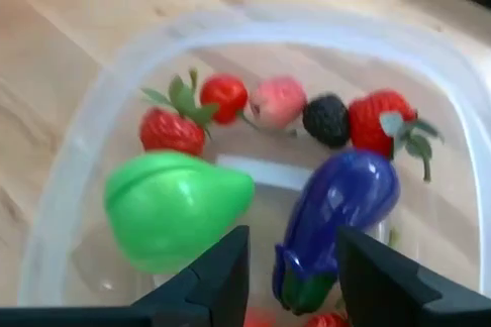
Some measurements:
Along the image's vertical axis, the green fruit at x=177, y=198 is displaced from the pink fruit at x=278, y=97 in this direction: down.
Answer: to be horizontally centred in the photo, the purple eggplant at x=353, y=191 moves left.
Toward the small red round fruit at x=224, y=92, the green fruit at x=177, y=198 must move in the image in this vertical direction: up.
